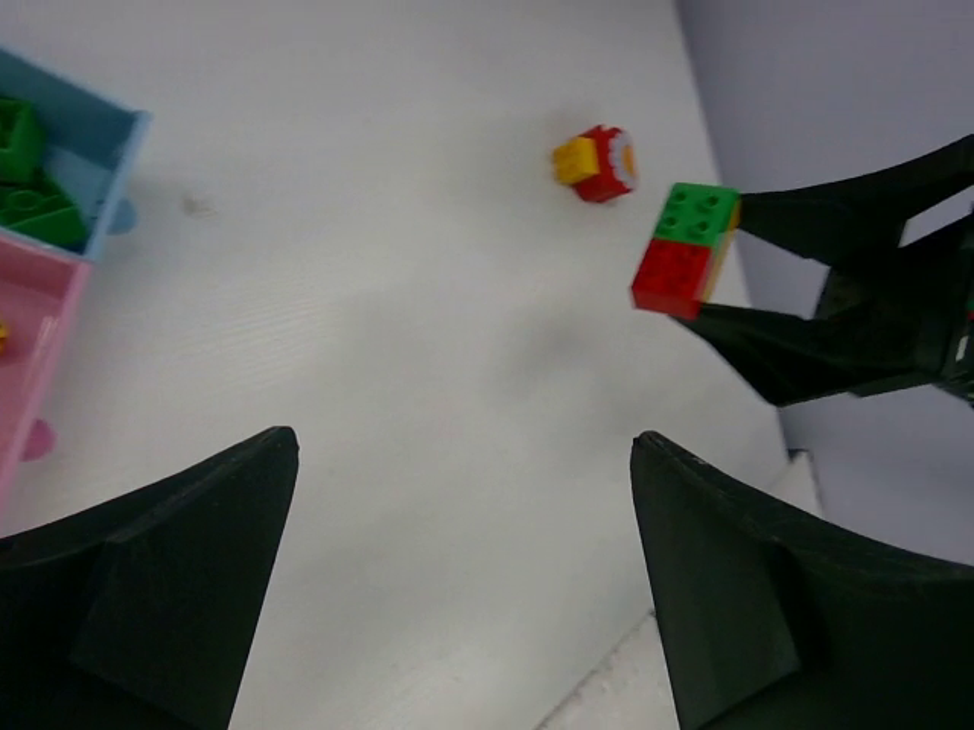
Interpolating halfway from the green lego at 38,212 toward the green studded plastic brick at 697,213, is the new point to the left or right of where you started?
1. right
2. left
1
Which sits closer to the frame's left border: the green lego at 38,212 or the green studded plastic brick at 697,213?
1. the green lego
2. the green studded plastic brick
1
